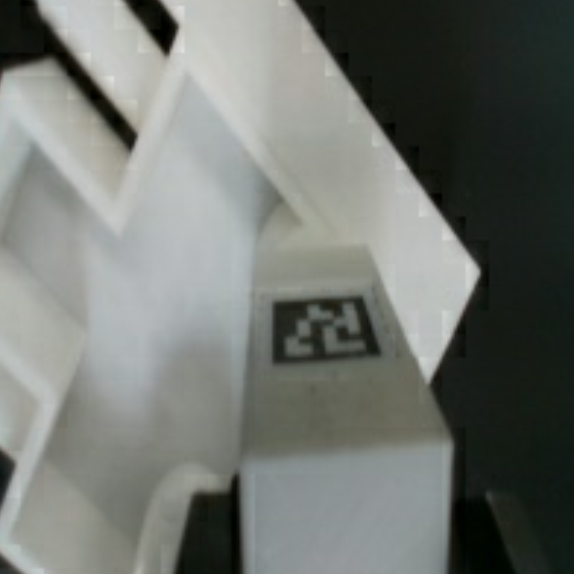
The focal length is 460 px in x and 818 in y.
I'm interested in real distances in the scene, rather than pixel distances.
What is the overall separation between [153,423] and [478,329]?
12.1cm

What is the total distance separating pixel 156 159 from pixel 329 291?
0.246 ft

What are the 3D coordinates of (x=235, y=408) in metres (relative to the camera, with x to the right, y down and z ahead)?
(-0.019, 0.025, 0.169)

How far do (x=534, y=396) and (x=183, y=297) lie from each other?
0.135m

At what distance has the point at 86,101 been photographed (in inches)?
5.82

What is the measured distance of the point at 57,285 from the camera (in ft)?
0.515

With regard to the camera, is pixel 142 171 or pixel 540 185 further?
pixel 540 185

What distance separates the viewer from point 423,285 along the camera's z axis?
0.136 metres

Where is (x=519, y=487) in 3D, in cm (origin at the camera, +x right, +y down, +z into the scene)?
(9.4, 4.6, 18.4)

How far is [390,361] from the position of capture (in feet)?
0.262

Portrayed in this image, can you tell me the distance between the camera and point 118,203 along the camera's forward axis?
127 mm

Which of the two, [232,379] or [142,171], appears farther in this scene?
[232,379]

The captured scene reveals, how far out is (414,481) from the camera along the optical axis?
0.219 ft

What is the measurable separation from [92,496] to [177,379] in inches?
1.58

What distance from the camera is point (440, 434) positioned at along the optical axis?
0.221 ft

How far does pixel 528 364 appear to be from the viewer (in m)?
0.175

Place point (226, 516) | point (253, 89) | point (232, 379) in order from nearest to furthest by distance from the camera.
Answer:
1. point (226, 516)
2. point (253, 89)
3. point (232, 379)

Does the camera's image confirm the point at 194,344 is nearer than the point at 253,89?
No

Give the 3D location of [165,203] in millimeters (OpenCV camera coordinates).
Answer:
(-40, -15, 154)

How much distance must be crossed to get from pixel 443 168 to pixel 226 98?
0.079m

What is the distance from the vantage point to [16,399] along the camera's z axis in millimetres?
150

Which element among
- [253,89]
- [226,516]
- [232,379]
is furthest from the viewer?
[232,379]
